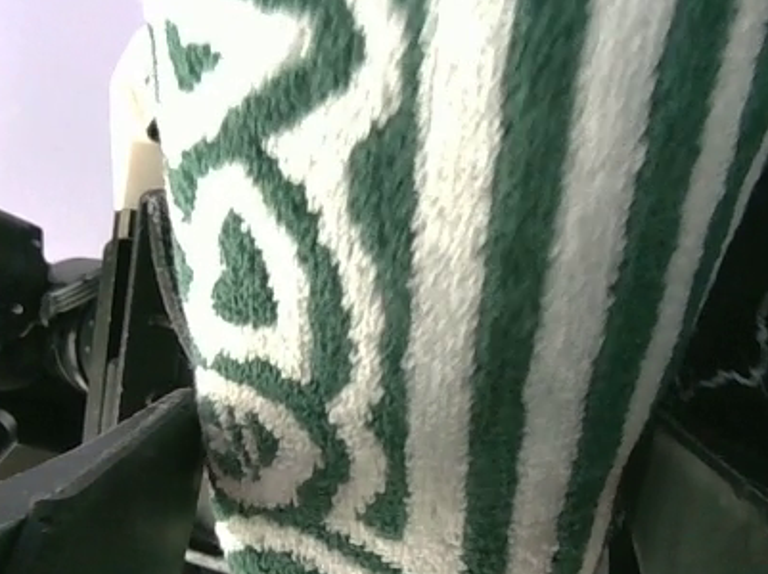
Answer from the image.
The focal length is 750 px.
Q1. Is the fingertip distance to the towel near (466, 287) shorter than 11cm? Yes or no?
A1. Yes

